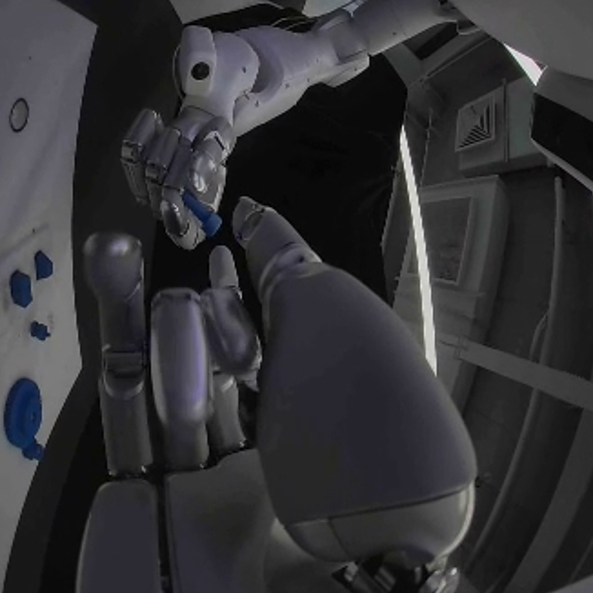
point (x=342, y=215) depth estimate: 1070 mm
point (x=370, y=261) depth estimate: 1158 mm
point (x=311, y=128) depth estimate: 990 mm
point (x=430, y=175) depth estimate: 2368 mm
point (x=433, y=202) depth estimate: 2224 mm
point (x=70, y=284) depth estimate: 238 mm
